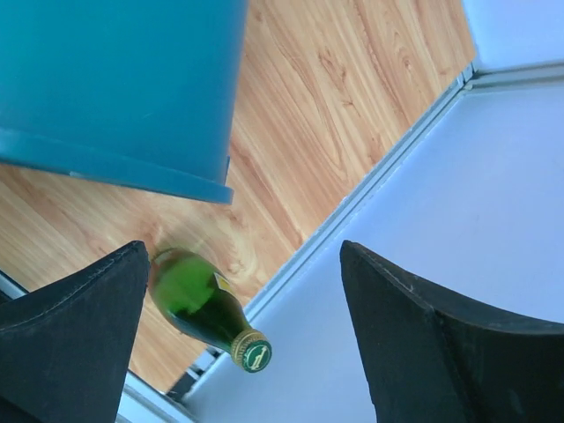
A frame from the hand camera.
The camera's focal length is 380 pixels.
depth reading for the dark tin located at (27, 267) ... no dark tin in view
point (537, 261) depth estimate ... 41.8 centimeters
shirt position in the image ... not in view
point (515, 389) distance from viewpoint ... 6.1 centimeters
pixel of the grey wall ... (494, 177)
